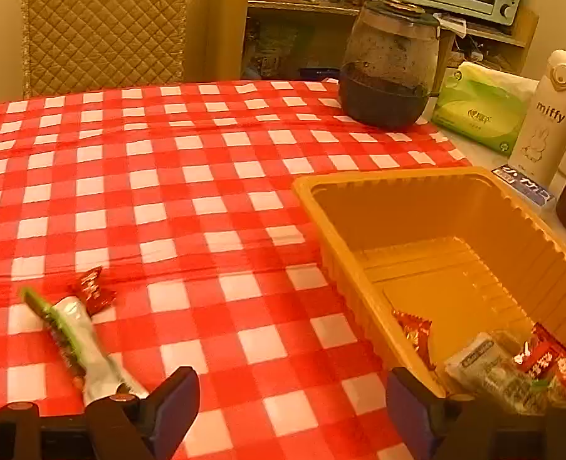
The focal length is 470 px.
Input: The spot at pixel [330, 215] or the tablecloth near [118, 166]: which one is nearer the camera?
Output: spot at pixel [330, 215]
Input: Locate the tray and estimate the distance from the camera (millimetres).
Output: [462, 191], 423 millimeters
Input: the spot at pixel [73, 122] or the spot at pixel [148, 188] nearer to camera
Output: spot at pixel [148, 188]
